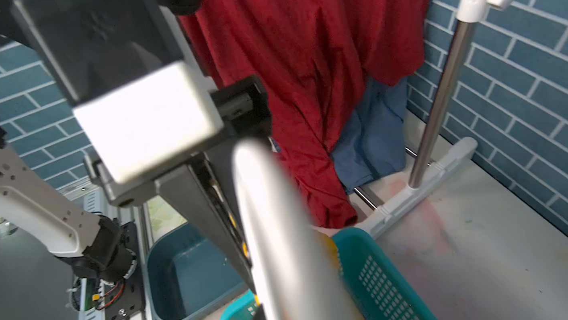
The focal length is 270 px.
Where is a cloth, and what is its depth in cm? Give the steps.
Position in the image: (370, 153)
Opposite edges: (340, 134), (403, 136)
Apparent size = √((403 - 340)² + (136 - 134)²) = 63 px
Real size ≈ 14.1 cm
Depth = focal length × real size / apparent size = 270 × 14.1 / 63 = 60.4 cm
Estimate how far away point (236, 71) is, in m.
0.477
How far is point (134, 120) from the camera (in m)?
0.066
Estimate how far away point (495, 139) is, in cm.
55.5
